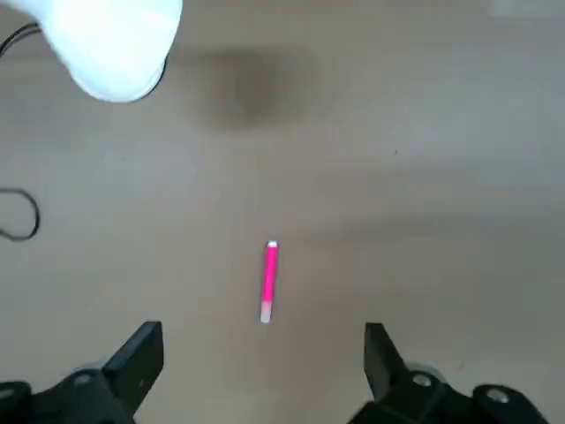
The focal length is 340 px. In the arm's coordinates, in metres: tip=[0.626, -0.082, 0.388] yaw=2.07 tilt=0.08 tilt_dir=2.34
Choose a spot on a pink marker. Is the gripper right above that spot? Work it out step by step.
Pink marker: at (271, 255)
Going straight down, the gripper lands at: (263, 223)
Gap right in the picture ≈ 0.011 m
Gap up in the picture ≈ -0.051 m
Picture right, in the arm's axes = (cos(yaw), sin(yaw)) = (cos(2.07), sin(2.07)) = (-0.479, 0.878)
Picture up, in the arm's axes = (-sin(yaw), cos(yaw)) = (-0.878, -0.479)
Move = gap right * picture right + gap up * picture up = 0.011 * (-0.479, 0.878) + (-0.051) * (-0.878, -0.479) = (0.040, 0.034) m
New position = tip + move = (0.626, -0.082) + (0.040, 0.034) = (0.666, -0.048) m
Distance to move = sqrt(0.040^2 + 0.034^2) = 0.052 m
Lined up (within 0.02 m)? 0.052 >= 0.02, so no
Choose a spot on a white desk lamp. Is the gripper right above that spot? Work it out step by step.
White desk lamp: at (112, 44)
Going straight down, the gripper lands at: (263, 223)
Gap right in the picture ≈ -0.102 m
Gap up in the picture ≈ 0.160 m
Picture right, in the arm's axes = (cos(yaw), sin(yaw)) = (cos(2.07), sin(2.07)) = (-0.479, 0.878)
Picture up, in the arm's axes = (-sin(yaw), cos(yaw)) = (-0.878, -0.479)
Move = gap right * picture right + gap up * picture up = -0.102 * (-0.479, 0.878) + 0.160 * (-0.878, -0.479) = (-0.092, -0.166) m
New position = tip + move = (0.626, -0.082) + (-0.092, -0.166) = (0.534, -0.248) m
Distance to move = sqrt((-0.092)^2 + (-0.166)^2) = 0.190 m
Lined up (within 0.02 m)? 0.190 >= 0.02, so no
